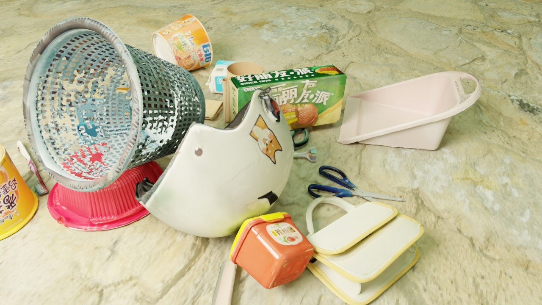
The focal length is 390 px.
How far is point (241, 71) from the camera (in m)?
0.84
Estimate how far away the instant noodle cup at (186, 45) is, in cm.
105.8
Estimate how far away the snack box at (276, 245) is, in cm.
52.4
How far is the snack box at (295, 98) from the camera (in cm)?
81.4
